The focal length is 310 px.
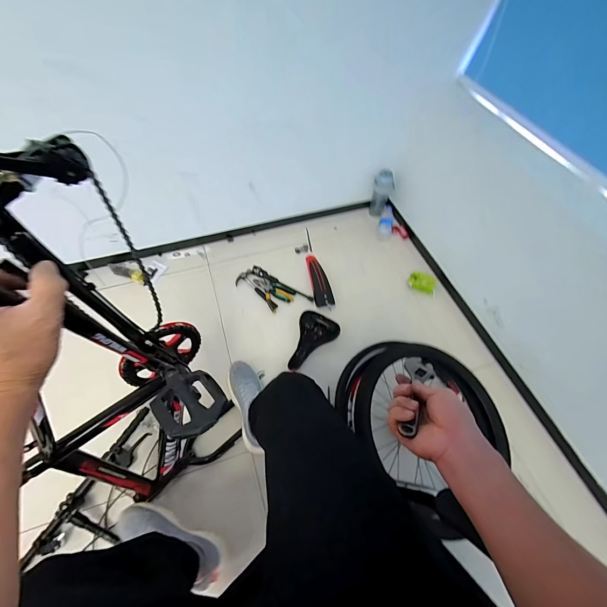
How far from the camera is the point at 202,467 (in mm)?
970

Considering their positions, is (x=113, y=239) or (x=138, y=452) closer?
(x=138, y=452)

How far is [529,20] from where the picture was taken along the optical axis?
819mm

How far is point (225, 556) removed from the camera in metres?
0.79

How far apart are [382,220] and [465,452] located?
1248 millimetres

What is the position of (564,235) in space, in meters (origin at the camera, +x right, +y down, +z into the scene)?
(0.688, -0.178, 0.826)

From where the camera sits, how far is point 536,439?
1.06 metres

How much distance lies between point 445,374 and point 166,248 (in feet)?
4.15

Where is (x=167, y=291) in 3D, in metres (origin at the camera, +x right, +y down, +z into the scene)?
(-0.558, -0.047, 1.282)

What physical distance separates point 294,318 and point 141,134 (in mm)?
849

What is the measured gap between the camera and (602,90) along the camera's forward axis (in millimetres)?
639

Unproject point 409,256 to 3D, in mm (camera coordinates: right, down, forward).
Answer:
(482, -212, 1427)

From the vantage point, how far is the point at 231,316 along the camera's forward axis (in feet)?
4.09

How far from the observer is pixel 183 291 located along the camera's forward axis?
129.2 cm

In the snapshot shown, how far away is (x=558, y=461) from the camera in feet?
3.30

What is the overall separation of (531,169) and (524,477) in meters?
0.90

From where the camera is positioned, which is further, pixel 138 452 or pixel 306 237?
pixel 306 237

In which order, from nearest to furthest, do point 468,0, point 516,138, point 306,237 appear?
point 516,138 → point 468,0 → point 306,237

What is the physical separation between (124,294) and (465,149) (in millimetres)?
1375

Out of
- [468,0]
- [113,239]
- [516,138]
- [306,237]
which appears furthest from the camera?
[306,237]

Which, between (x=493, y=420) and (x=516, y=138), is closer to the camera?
(x=516, y=138)

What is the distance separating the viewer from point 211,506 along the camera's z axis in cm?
89.8

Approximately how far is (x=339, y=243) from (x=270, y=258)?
0.34 meters
